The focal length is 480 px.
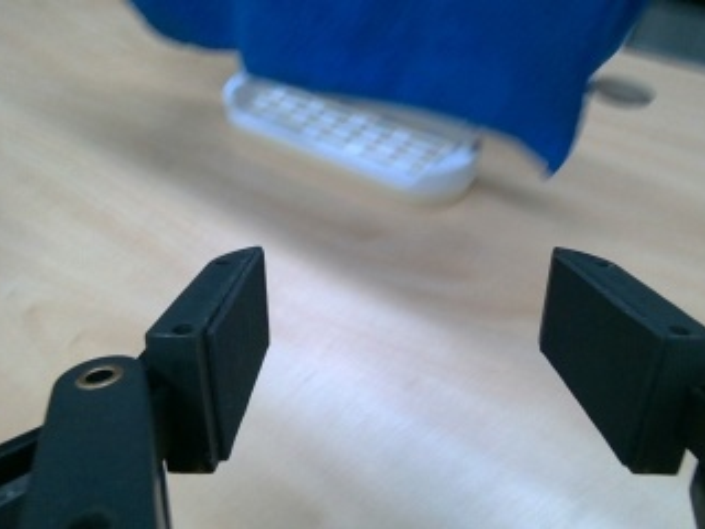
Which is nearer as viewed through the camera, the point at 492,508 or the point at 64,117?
the point at 492,508

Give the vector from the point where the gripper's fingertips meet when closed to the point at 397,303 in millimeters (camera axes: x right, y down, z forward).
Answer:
(9, 11, 111)

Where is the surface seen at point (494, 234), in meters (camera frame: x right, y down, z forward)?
(0.077, -0.016, 0.256)

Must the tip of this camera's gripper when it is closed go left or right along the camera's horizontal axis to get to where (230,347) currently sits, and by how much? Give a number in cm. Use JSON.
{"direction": "left", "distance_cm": 3.3}

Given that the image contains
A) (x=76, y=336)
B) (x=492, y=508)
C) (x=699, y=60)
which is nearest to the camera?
(x=492, y=508)

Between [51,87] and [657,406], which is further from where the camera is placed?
[51,87]

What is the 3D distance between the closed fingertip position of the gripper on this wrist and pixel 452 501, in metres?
0.094

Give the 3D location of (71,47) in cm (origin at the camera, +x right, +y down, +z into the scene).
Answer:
(-23.4, -18.1, 40.3)

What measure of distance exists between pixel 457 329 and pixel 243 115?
189 millimetres

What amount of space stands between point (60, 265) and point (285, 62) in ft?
0.486

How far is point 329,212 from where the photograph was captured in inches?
10.44

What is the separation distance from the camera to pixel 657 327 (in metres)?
0.071

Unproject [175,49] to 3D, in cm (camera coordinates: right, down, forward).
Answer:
(-14.9, -18.1, 40.5)

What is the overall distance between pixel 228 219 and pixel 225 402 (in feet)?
0.635

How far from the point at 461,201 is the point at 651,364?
0.696 feet

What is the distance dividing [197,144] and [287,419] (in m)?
0.199

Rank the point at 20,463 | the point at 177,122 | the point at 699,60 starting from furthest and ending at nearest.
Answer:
1. the point at 699,60
2. the point at 177,122
3. the point at 20,463

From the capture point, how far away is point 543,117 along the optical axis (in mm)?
217

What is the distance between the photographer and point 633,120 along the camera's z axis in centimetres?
34.7

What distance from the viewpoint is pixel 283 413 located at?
0.185 meters

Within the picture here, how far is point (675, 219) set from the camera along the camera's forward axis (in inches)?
10.58

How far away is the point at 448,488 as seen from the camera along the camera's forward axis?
6.57 inches

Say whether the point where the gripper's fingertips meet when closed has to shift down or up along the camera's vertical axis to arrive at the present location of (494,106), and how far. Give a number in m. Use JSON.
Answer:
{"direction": "up", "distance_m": 0.081}

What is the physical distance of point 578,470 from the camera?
171 millimetres

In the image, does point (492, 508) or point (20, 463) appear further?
point (492, 508)

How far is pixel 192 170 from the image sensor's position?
11.38 inches

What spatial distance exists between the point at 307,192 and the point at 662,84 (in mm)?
324
